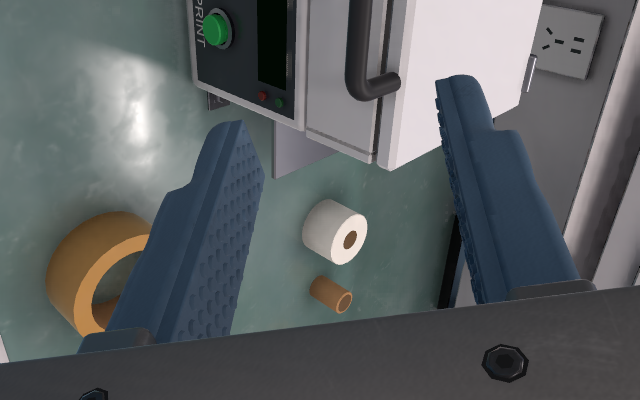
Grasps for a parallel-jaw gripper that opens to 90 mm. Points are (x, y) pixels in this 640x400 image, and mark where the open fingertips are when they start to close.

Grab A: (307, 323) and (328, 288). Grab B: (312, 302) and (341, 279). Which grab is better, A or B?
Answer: B

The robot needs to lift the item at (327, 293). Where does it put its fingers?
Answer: [[316, 309], [337, 274]]

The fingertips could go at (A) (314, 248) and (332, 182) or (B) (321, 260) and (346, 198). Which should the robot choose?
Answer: B

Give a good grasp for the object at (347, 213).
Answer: [[314, 261], [348, 198]]

